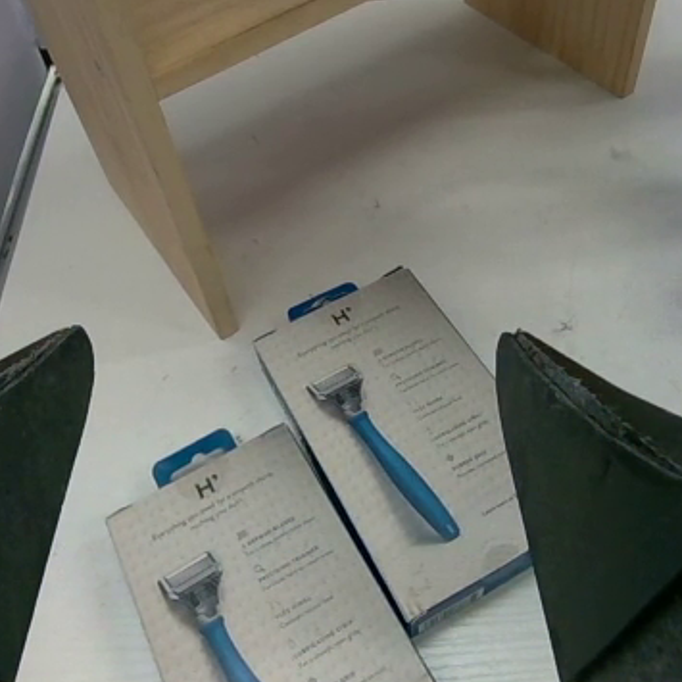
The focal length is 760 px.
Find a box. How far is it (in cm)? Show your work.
Position in the image: (431, 398)
Edge pixels: (336, 297), (496, 586)
Size in pixels = √((496 - 336)² + (586 - 297)²) = 330 px
Actual size ≈ 19.0 cm
Depth = focal length × actual size / size in pixels = 760 × 19.0 / 330 = 43.8 cm
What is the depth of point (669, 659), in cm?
7.6
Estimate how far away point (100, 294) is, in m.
0.556
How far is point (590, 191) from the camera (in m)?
0.561
